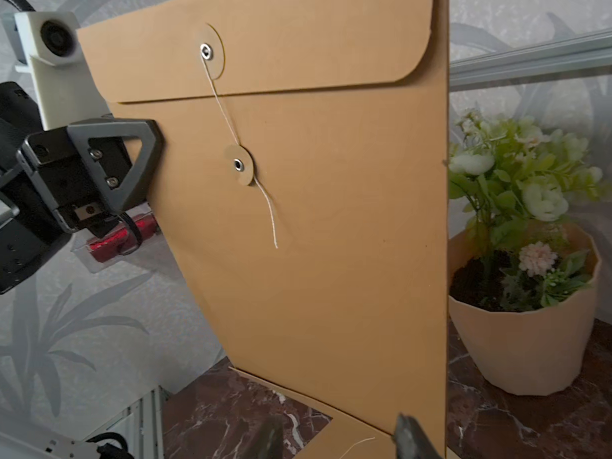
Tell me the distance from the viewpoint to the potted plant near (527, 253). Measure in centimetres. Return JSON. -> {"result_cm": 40.6}
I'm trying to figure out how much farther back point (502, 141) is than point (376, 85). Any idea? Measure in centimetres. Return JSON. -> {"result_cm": 27.4}
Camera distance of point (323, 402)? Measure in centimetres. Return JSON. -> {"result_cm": 27.4}
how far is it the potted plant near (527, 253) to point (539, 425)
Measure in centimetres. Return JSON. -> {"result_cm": 22.0}
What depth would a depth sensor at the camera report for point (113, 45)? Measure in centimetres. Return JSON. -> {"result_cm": 22.4}
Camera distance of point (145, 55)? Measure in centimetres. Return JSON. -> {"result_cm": 21.0}
